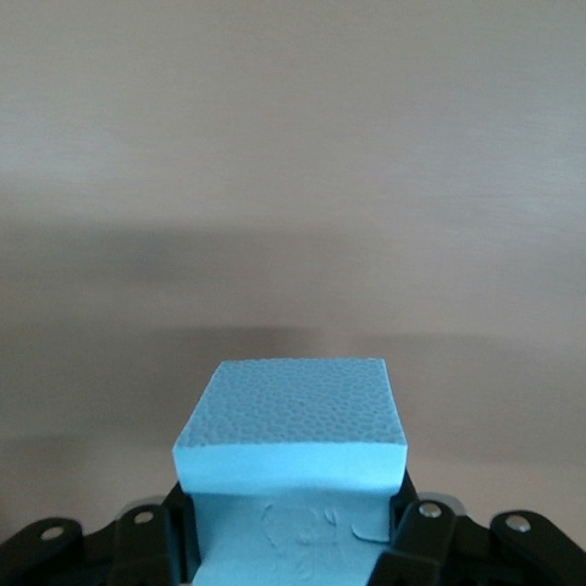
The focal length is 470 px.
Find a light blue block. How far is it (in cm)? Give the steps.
Location: (291, 448)
Edge pixels: (177, 472), (403, 472)
Size in the image = 403 - 177 = 226 px
True size ~ 5.6 cm
Depth = focal length * true size / size in the image = 470 * 5.6 / 226 = 11.6 cm
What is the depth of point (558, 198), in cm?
23.9
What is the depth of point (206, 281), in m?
0.255
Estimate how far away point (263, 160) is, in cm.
24.3
